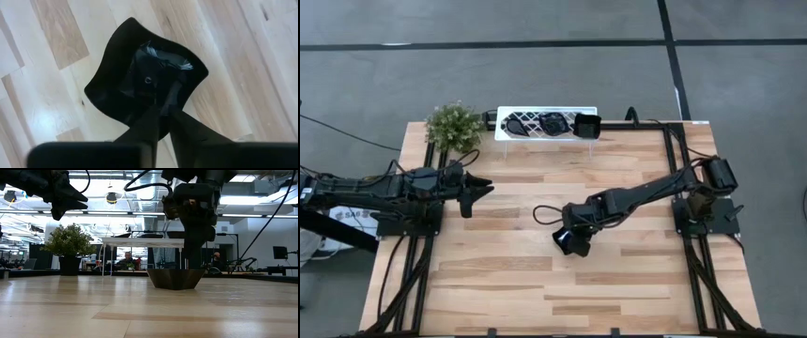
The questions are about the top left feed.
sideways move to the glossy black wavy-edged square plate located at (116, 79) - 4.7 cm to the left
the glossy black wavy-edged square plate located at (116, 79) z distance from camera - 17.0 cm
